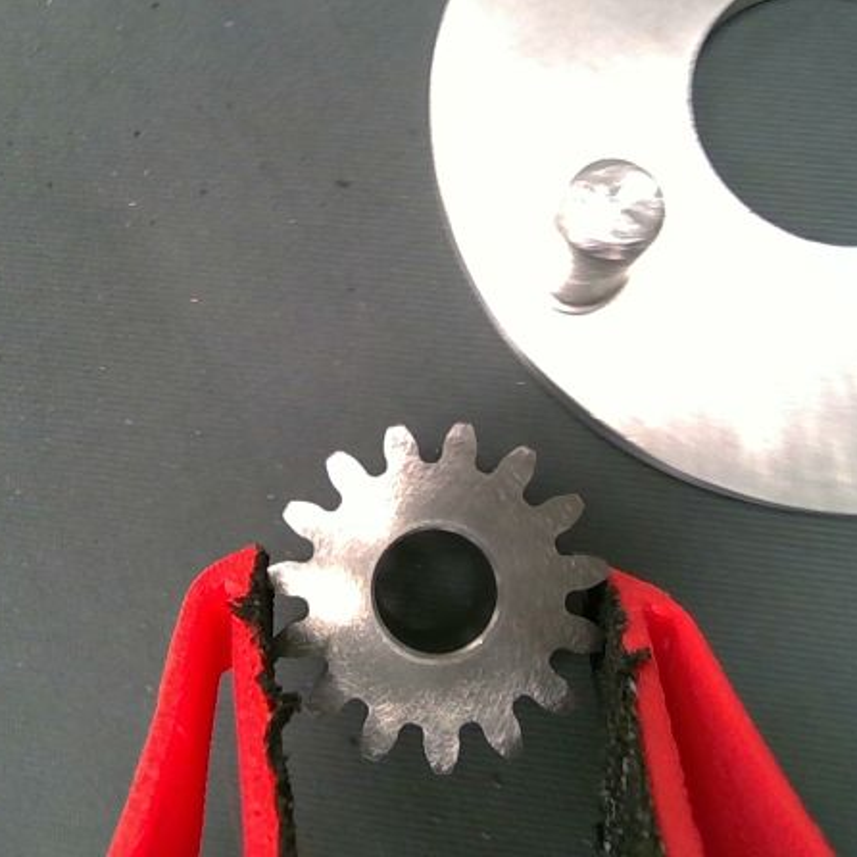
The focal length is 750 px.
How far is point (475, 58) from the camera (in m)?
0.129
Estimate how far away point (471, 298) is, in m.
0.131
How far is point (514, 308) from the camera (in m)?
0.123
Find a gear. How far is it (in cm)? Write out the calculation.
Pixel: (444, 692)
Endpoints: (338, 506), (563, 704)
Apparent span = sqrt((563 - 338)^2 + (704 - 506)^2) = 300 px
Real span: about 3.4 cm
Distance = focal length * real span / apparent span = 750 * 3.4 / 300 = 8.5 cm
